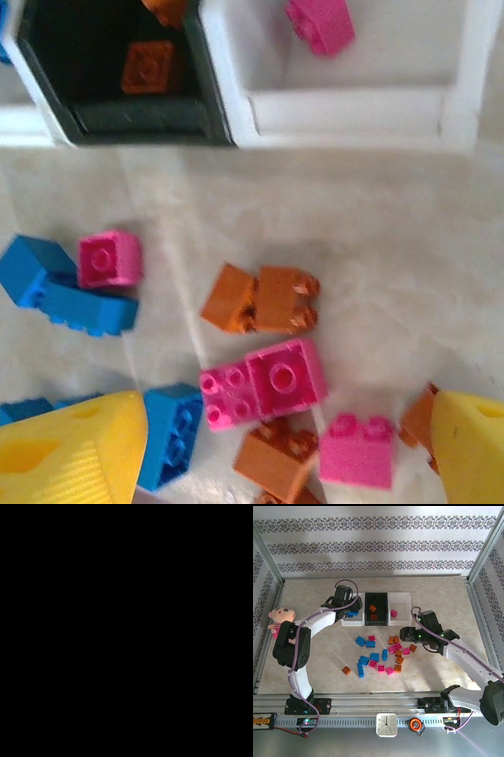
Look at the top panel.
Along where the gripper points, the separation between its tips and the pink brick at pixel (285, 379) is 8.9 cm.
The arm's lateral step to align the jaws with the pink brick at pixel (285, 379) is 0.1 cm left.
